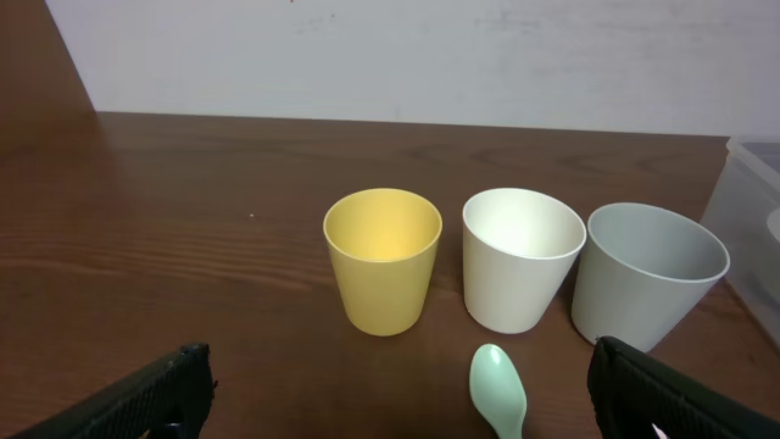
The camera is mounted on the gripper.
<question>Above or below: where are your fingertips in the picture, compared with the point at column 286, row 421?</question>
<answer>above</answer>
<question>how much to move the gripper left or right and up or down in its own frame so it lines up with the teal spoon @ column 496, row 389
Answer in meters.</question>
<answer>0.064 meters right, then 0.125 meters down</answer>
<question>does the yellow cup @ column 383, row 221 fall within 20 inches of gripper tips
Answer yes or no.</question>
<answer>yes</answer>
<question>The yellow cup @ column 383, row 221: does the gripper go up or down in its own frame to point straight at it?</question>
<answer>down</answer>
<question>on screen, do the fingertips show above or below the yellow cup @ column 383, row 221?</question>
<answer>below</answer>
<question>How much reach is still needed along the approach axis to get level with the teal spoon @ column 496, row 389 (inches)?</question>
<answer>~3.9 inches</answer>
